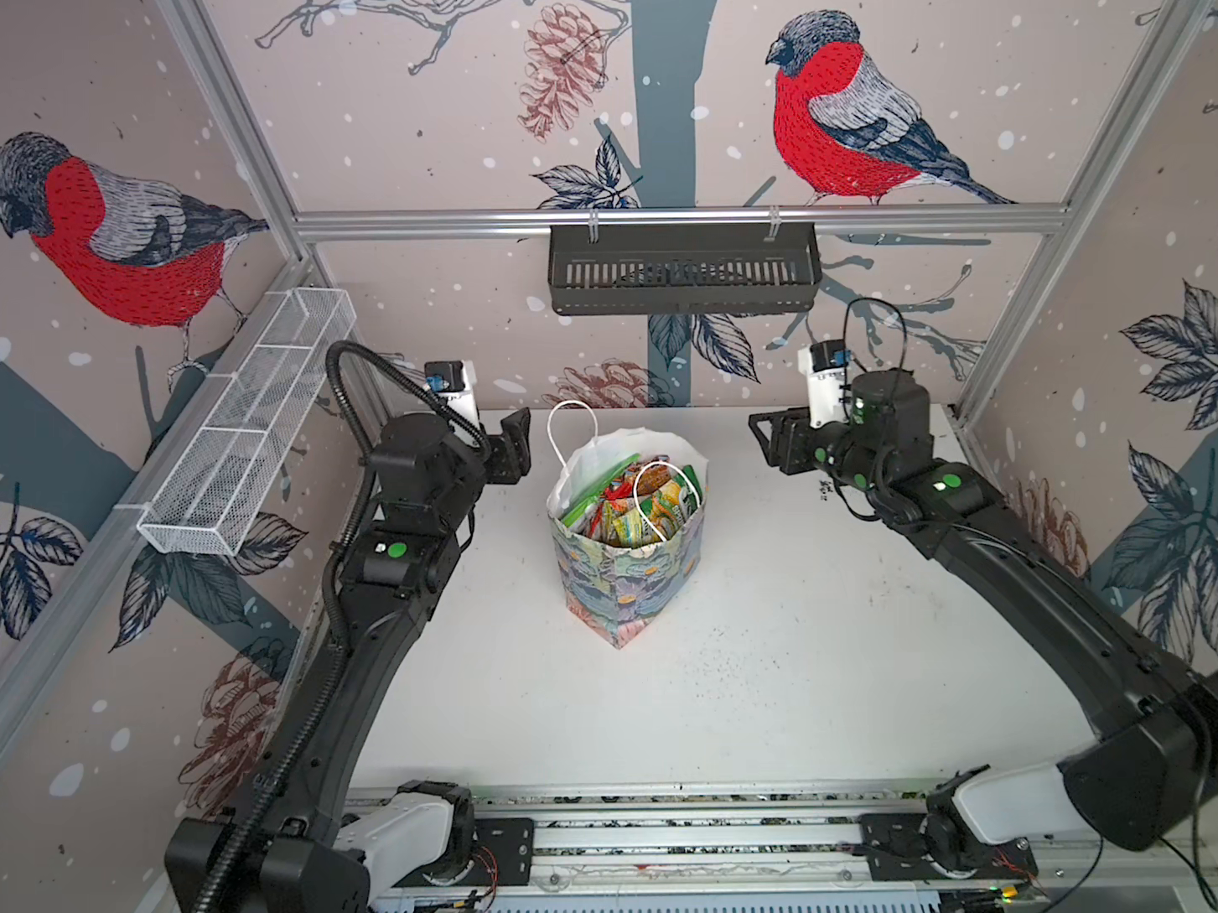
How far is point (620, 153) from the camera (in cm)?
90.2
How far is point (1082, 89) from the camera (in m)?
0.82
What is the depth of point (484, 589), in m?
0.99
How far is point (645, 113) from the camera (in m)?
0.87
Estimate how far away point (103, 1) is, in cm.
69.7
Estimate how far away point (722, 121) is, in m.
0.87
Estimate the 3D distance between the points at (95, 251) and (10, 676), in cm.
42.6
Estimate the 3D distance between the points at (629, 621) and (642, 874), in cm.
30.3
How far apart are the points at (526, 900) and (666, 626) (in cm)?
38.5
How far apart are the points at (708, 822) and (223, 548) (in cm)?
66.1
